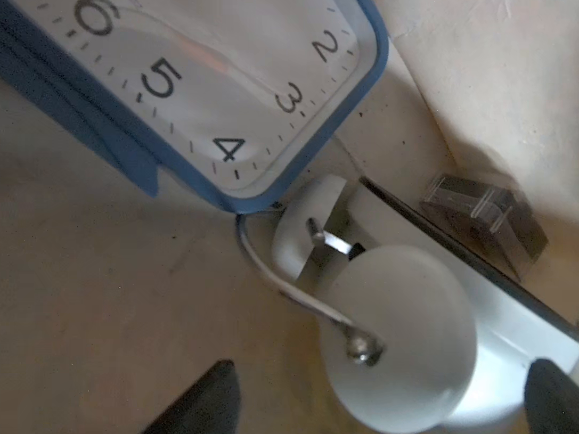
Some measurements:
1. The spot at x=428, y=138 closer than 100 mm to the lens? (Y/N)
N
2. Is the spot at x=229, y=112 more in the foreground than the spot at x=482, y=237? (Y/N)
Y
3. Can you tell how far the spot at x=388, y=300 is from the camera (millimetres)? Tell me briefly.
Around 94 mm.
4. Which of the spot at x=471, y=392 and the spot at x=507, y=69 is at the greater distance from the camera? Tell me briefly.
the spot at x=507, y=69
